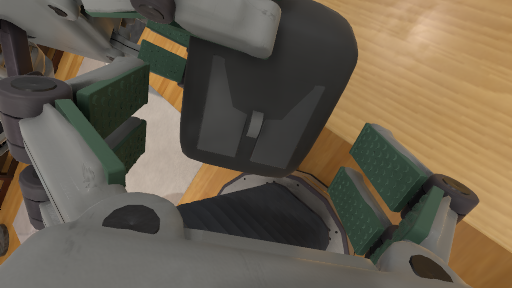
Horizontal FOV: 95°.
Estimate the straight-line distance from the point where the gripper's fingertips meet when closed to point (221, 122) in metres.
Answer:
0.020

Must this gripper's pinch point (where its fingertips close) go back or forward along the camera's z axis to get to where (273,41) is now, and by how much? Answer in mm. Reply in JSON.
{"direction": "back", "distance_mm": 28}

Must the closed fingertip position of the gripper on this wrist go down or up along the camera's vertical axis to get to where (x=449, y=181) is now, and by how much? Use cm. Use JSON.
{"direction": "down", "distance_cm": 1.8}

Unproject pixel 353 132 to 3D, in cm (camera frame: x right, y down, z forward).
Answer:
(13.3, -1.6, 31.9)

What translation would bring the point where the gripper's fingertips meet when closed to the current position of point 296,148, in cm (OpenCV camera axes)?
(2.7, 0.7, 1.8)

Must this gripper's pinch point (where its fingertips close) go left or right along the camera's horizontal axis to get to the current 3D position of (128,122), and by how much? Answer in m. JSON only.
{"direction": "left", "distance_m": 0.060}

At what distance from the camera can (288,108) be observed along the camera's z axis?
0.419 ft

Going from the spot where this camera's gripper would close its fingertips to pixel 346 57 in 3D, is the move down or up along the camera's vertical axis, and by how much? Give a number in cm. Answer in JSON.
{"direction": "up", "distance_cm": 3.8}

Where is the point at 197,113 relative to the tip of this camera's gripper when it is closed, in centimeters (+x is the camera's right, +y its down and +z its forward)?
(-3.1, -1.3, 0.3)

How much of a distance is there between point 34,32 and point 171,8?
0.375 ft

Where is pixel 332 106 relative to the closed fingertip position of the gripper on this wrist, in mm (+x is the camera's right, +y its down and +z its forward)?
(44, -17, 1)

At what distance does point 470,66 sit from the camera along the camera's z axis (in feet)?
0.878

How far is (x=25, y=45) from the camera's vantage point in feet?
0.465

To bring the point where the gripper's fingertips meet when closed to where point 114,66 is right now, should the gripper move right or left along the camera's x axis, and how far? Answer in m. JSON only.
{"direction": "left", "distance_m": 0.053}

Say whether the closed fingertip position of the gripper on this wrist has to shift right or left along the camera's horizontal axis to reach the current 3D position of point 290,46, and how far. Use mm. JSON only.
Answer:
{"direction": "right", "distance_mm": 18}

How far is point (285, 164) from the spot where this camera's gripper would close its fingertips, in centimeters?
3.5

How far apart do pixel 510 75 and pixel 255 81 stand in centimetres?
30.8

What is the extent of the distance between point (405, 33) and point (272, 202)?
0.521 metres

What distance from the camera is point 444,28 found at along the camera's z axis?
0.280 meters

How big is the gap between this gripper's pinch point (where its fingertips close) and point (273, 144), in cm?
1.9
